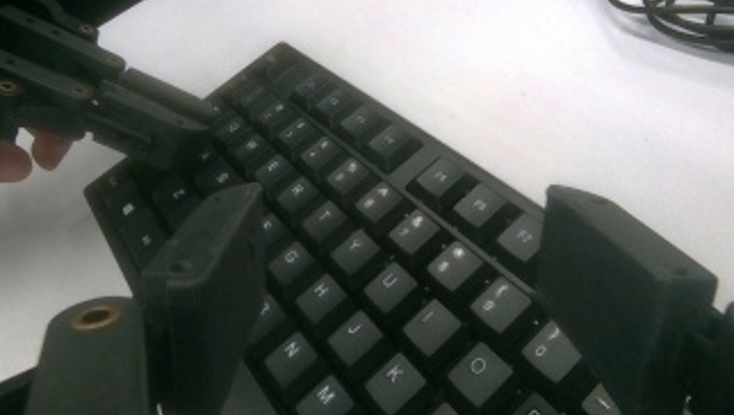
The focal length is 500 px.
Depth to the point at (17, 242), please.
Approximately 24.8 centimetres.
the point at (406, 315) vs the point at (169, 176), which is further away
The point at (169, 176).
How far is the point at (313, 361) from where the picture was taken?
Approximately 15.3 centimetres.
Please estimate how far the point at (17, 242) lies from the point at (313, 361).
Approximately 19.1 centimetres.
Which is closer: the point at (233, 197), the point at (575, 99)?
The point at (233, 197).
